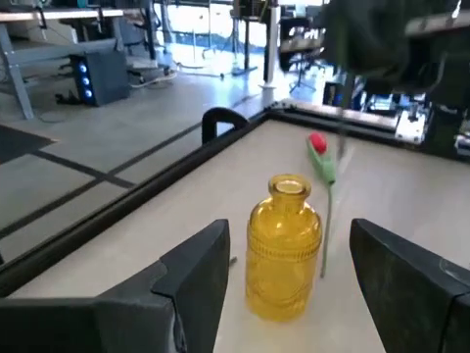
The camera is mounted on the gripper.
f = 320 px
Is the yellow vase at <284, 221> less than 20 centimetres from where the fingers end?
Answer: yes
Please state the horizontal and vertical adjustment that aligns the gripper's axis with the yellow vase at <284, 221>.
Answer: 0.8 centimetres right; 6.2 centimetres down
